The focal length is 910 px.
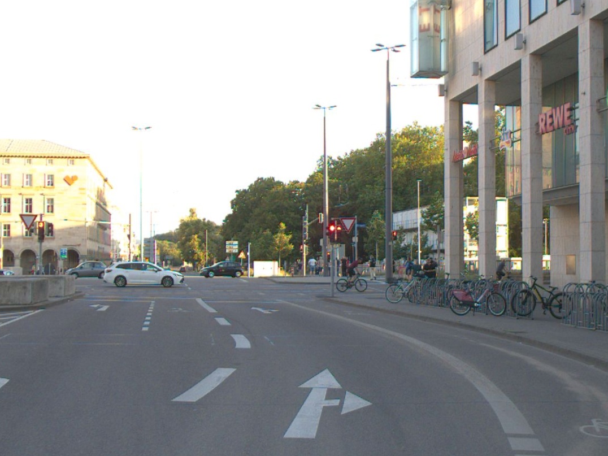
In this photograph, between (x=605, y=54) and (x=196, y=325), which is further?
(x=605, y=54)

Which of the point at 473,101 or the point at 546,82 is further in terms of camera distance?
the point at 473,101

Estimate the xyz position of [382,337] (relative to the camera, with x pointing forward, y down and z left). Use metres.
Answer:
(17.81, 2.04, -1.54)

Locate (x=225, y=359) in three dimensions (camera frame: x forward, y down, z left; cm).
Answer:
(1310, 179, 113)

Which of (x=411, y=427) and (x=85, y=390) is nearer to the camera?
(x=411, y=427)

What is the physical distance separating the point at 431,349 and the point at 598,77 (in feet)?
58.5

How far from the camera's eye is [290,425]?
25.9 feet

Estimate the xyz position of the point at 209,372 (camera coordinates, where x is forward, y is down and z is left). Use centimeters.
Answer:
(1165, 175, 120)

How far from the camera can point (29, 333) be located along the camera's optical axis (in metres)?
17.6

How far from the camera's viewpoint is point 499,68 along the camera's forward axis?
38062 millimetres

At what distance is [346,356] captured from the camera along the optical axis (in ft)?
45.1

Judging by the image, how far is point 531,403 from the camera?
30.0 feet

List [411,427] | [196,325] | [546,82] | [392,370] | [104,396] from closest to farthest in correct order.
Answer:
1. [411,427]
2. [104,396]
3. [392,370]
4. [196,325]
5. [546,82]

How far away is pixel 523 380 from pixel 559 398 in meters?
1.60

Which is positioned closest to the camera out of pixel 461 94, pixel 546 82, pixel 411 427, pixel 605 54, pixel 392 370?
pixel 411 427

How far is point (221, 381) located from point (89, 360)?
303cm

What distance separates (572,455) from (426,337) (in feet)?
37.1

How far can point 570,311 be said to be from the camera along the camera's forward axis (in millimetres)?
21883

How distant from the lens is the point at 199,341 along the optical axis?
1613cm

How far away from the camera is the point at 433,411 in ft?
28.4

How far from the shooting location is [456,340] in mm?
17234

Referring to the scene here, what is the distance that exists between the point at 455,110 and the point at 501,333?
27.3 metres

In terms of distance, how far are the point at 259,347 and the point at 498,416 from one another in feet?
24.0
